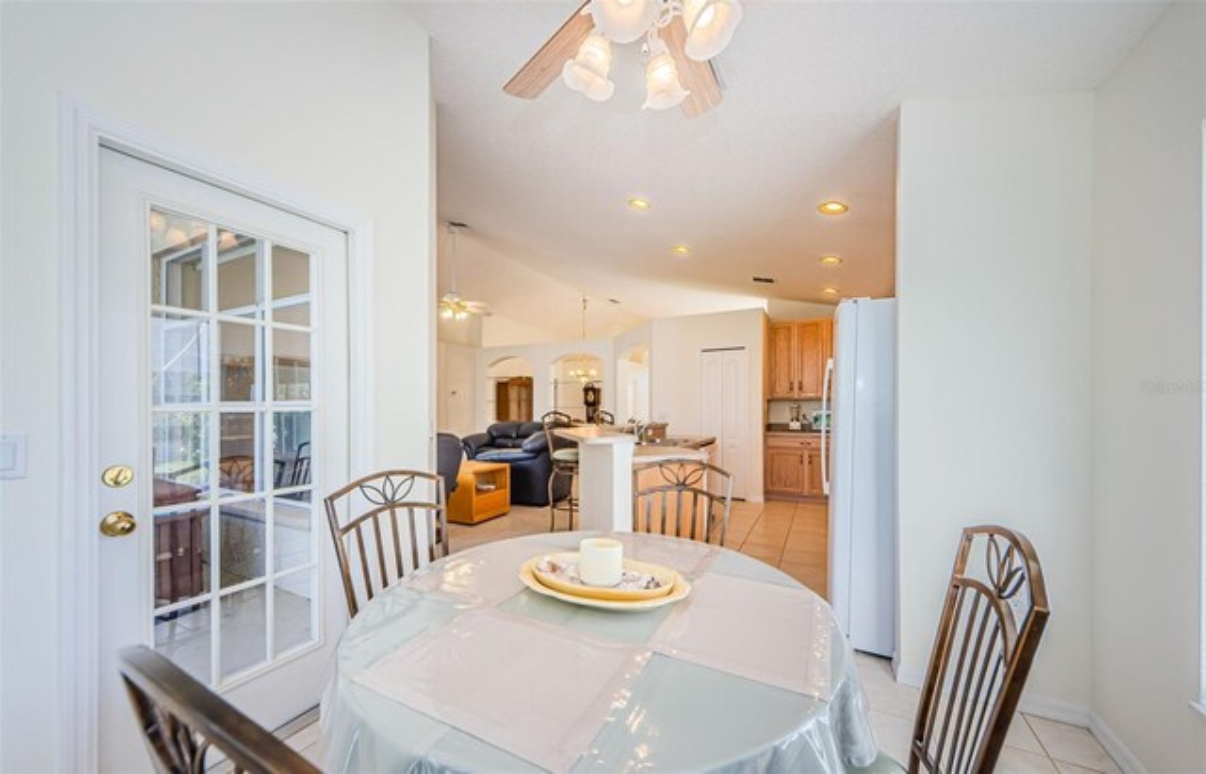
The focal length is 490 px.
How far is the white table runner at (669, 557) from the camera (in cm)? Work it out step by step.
Endpoints: (606, 536), (712, 558)
True size ≈ 34.0 cm
Apparent size = √((712 − 606)² + (558 − 536)²) = 108 px
Depth = focal length × true size ÷ apparent size = 490 × 34.0 ÷ 108 = 154.3 cm
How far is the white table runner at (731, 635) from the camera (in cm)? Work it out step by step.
Endpoints: (657, 629), (831, 679)
True size ≈ 37.6 cm
Apparent size = √((831 − 657)² + (679 − 629)²) = 181 px
Depth = focal length × true size ÷ apparent size = 490 × 37.6 ÷ 181 = 101.8 cm
